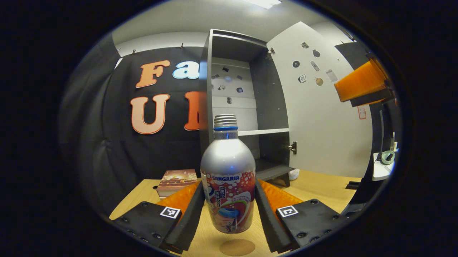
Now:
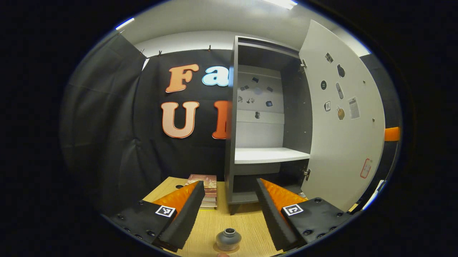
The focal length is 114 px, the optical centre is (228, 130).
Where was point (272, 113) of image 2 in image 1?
[243, 98]
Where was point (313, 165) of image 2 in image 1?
[296, 135]
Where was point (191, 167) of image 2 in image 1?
[165, 164]
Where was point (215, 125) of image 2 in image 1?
[186, 116]
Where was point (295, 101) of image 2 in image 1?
[265, 85]
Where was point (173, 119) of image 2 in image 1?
[143, 114]
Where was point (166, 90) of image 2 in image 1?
[137, 86]
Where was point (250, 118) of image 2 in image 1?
[222, 103]
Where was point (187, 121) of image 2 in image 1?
[158, 115]
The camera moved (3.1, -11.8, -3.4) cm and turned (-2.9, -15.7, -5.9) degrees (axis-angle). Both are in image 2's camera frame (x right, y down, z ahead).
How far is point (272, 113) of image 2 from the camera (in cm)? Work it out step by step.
Same point in image 1: (243, 98)
Lens distortion: too large to triangulate
Estimated depth ~ 64.5 cm
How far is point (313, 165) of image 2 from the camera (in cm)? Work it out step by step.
Same point in image 1: (296, 135)
Lens distortion: too large to triangulate
Estimated depth ~ 35.4 cm
